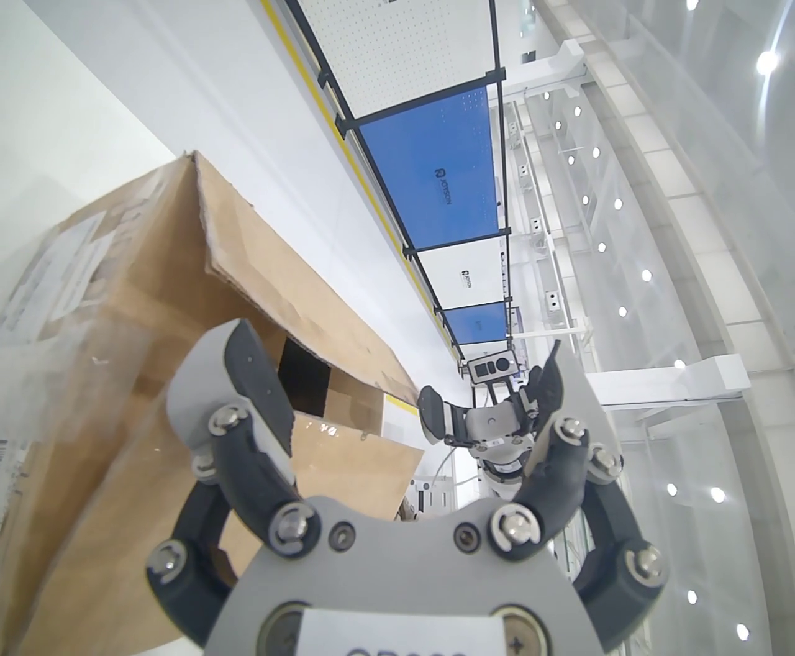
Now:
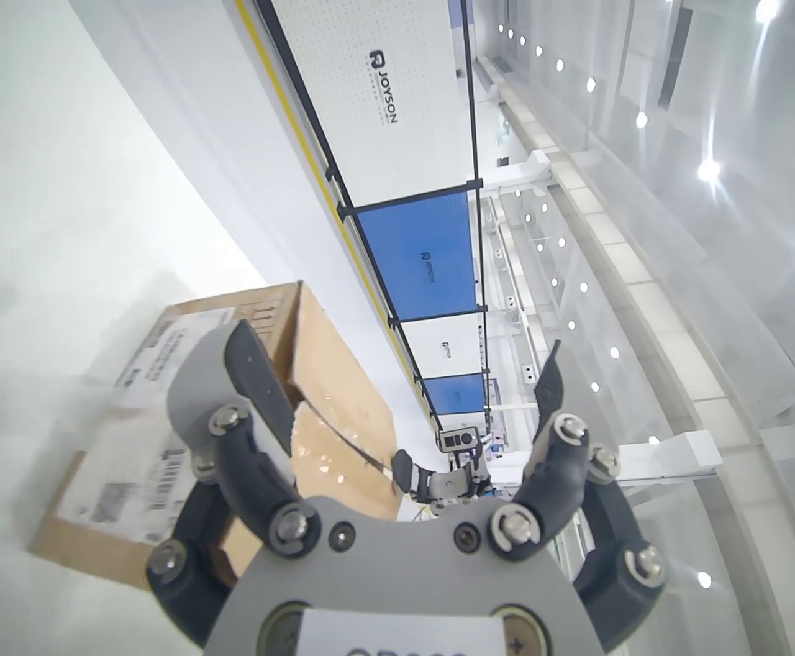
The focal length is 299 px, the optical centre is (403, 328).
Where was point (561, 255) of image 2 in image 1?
[594, 167]
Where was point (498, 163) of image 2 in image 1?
[523, 58]
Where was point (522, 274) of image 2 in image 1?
[550, 192]
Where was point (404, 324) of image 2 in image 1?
[420, 253]
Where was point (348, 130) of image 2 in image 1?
[339, 19]
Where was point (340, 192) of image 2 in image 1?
[337, 101]
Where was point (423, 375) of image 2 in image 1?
[443, 306]
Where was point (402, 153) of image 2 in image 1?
[406, 43]
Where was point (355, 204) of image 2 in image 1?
[356, 114]
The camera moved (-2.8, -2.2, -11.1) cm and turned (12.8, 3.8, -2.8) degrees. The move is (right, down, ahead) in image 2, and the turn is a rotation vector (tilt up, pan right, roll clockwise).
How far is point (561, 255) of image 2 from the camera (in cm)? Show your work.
Same point in image 1: (594, 167)
Lens distortion: small
With the camera's turn undone = (594, 167) rotated by (-12.8, -3.8, 2.8) degrees = (558, 257)
Disparity in x = 558 - 561 = -3 px, too small to triangulate
Estimated depth: about 570.7 cm
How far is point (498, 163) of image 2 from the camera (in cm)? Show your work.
Same point in image 1: (523, 58)
Lens distortion: too large to triangulate
Estimated depth: about 516.6 cm
